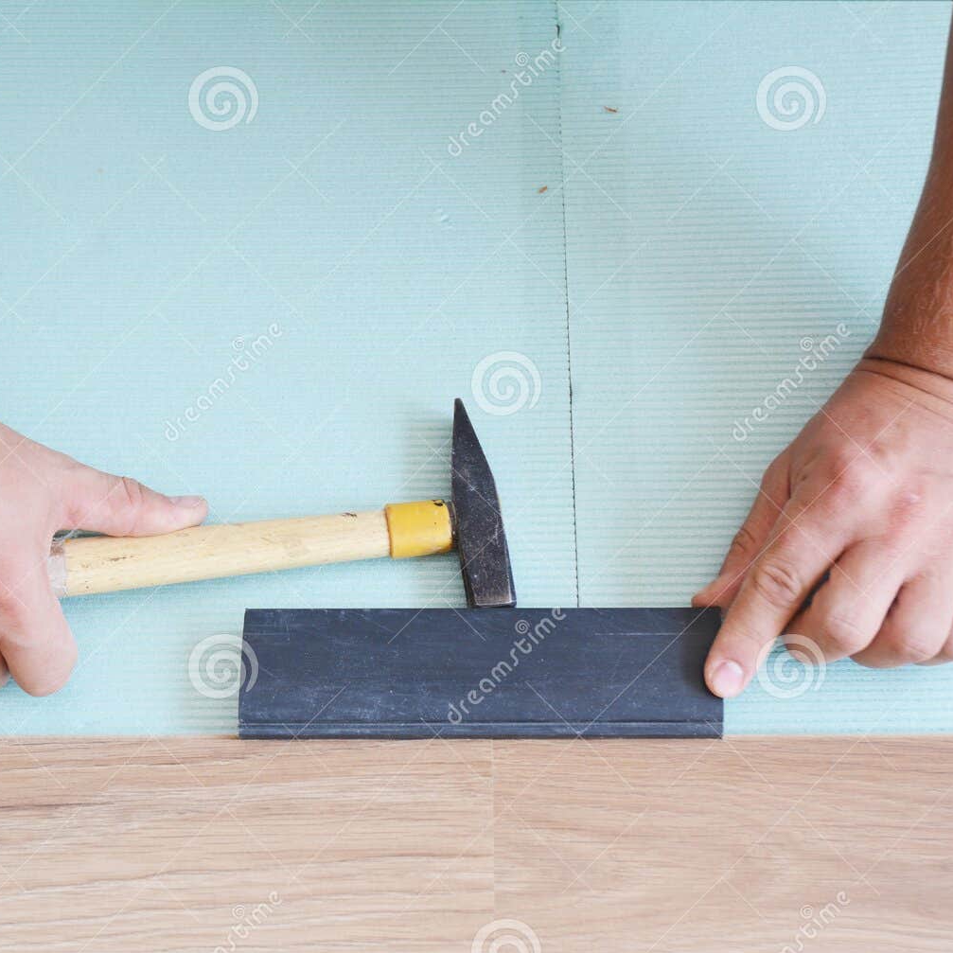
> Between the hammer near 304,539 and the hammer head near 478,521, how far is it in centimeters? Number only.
7.2
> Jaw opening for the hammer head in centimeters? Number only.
1.9
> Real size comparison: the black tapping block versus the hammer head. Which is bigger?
black tapping block
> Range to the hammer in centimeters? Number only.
60.6
